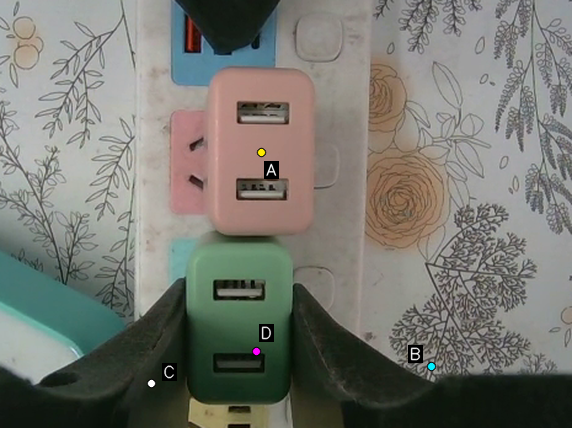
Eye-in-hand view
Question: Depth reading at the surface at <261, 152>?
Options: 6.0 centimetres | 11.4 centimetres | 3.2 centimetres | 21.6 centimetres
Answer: 11.4 centimetres

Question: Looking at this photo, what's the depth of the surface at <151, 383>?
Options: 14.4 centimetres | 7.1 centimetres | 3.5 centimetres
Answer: 7.1 centimetres

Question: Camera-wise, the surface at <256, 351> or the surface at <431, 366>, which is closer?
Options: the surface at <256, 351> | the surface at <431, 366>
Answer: the surface at <256, 351>

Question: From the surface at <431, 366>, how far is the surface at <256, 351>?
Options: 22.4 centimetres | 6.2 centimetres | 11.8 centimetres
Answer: 11.8 centimetres

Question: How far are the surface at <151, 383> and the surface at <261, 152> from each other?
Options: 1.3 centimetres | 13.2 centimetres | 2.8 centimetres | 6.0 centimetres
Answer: 6.0 centimetres

